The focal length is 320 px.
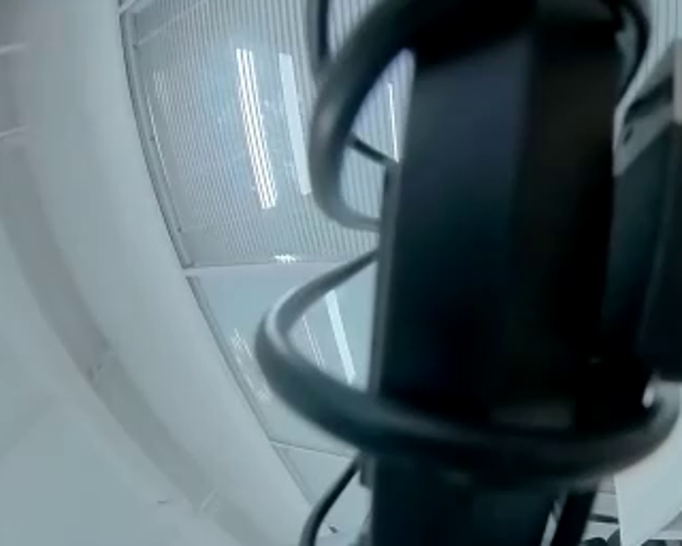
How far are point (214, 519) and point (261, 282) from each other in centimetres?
254.8

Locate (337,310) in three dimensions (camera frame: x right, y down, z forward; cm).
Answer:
(-1.3, 12.8, 114.5)

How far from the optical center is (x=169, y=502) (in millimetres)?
2136

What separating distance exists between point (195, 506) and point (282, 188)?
8.873 ft

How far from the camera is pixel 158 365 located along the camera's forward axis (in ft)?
6.367

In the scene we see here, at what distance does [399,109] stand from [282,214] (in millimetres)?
491

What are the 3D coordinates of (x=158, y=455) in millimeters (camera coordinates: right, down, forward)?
(-1460, 1252, 2172)

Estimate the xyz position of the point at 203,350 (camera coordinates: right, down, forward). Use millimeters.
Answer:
(-709, 363, 1640)

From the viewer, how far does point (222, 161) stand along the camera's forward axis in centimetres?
113.5

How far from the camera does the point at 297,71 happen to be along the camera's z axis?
2.921 ft

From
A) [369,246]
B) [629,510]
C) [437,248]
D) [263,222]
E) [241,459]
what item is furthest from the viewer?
[241,459]

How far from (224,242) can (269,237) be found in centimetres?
22.8

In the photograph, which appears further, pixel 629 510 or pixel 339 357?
pixel 339 357

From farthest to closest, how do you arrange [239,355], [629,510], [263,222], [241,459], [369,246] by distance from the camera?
[241,459] → [239,355] → [263,222] → [369,246] → [629,510]

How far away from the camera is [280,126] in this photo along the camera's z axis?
981mm

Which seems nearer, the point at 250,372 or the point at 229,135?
the point at 229,135

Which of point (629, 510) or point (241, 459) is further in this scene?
point (241, 459)

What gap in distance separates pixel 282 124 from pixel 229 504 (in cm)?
311.5

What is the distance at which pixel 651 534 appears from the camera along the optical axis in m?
0.277

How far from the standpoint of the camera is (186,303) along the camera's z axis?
5.045 ft

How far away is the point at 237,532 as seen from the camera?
257.8 cm

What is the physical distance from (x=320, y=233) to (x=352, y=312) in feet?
0.924

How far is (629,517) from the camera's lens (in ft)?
1.160
